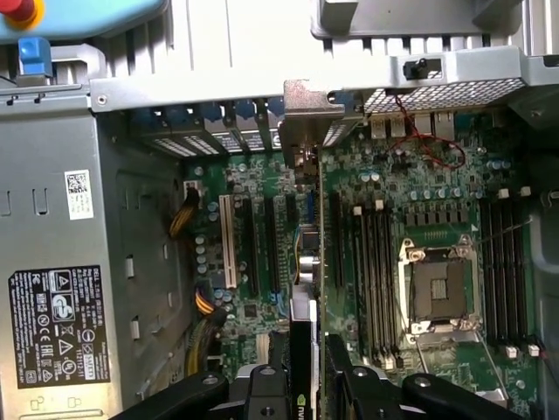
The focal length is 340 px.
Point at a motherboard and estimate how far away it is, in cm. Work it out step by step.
Position in the image: (430, 282)
Edges: (195, 279), (529, 261)
Apparent span = sqrt((529 - 195)**2 + (279 - 261)**2) = 334 px
Real span ~ 32.0 cm
Depth = focal length * real span / apparent span = 340 * 32.0 / 334 = 32.6 cm
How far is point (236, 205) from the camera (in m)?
0.32
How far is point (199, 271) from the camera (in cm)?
32.0
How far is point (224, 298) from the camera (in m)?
0.32
